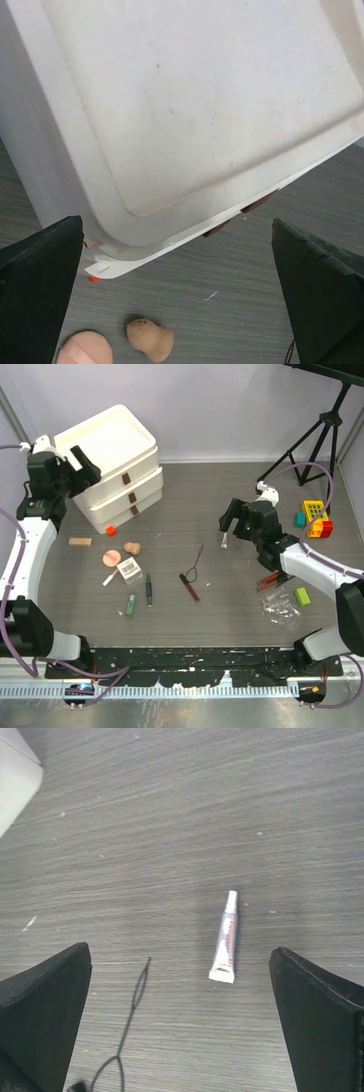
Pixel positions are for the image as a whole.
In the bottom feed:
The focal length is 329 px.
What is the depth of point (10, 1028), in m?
0.082
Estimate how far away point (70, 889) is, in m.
0.334
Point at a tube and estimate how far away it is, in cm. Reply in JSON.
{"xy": [224, 938], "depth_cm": 25.5}
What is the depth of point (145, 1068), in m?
0.277
